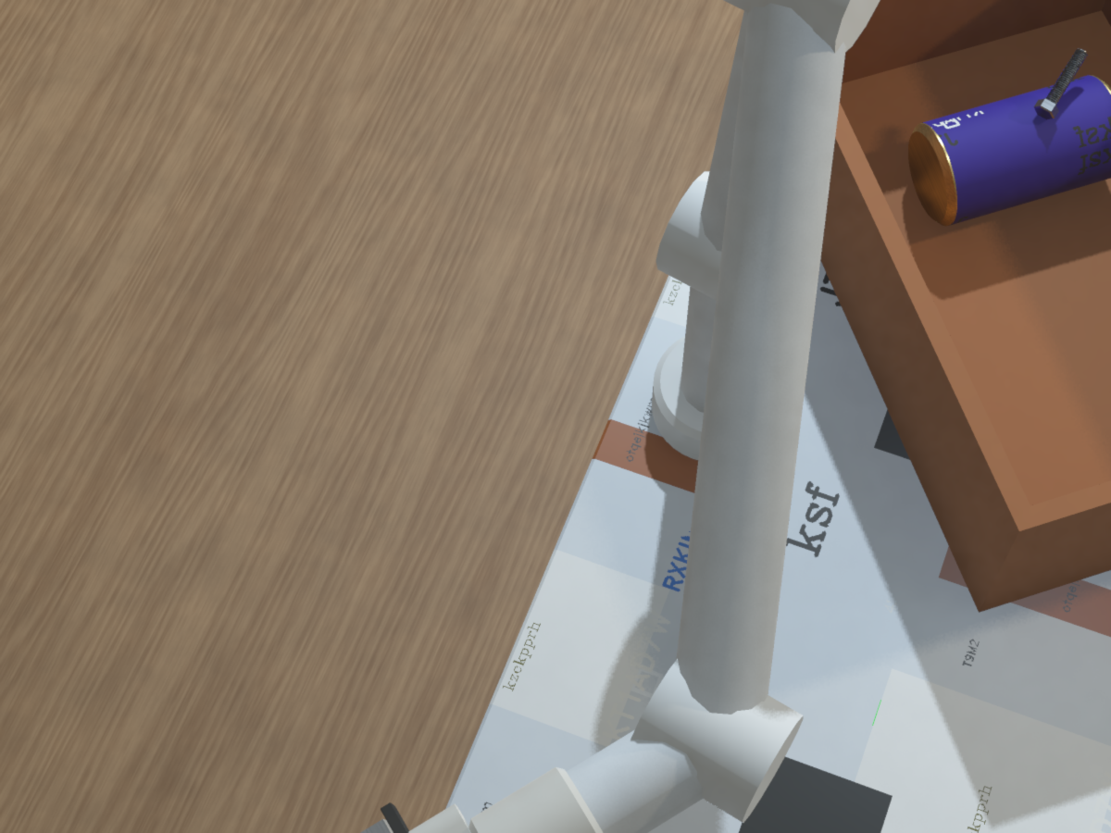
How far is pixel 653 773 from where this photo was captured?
0.932 metres

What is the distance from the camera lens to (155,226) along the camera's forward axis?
84.88 inches

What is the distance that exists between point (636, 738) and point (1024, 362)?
42.3cm

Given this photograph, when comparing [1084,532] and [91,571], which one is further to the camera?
[91,571]

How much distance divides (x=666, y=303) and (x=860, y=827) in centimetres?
34.6

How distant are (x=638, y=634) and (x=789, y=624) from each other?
0.087 m

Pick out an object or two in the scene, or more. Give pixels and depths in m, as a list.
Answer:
- bolt [1057, 91]: 1.225 m

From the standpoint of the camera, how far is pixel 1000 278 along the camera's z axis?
4.127 ft

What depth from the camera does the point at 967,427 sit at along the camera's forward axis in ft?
3.566

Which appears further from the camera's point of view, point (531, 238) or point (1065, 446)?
point (531, 238)

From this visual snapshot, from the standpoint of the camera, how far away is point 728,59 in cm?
224.4

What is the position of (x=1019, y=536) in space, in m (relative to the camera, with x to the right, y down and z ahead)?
(0.245, 0.063, 1.063)

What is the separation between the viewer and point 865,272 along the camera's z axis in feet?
3.888

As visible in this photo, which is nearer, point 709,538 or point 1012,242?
point 709,538

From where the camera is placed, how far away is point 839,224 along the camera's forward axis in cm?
120.7

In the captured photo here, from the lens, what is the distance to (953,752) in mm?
1127

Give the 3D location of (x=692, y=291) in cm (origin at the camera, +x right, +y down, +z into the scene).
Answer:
(7.4, -6.8, 108.4)

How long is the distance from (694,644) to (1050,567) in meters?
0.291
